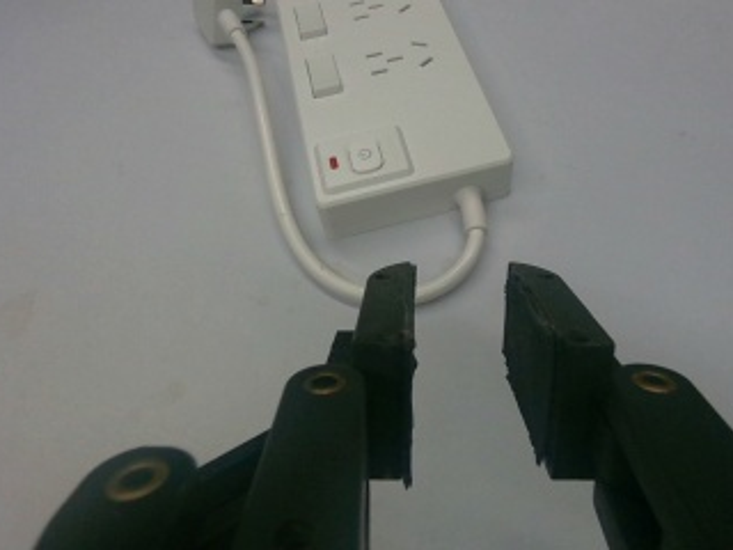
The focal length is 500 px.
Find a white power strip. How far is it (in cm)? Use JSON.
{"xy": [402, 131], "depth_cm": 21.9}
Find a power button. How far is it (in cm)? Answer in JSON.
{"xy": [365, 147], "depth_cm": 21.3}
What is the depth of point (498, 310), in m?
0.202
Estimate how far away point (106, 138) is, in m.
0.264
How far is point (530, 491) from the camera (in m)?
0.169
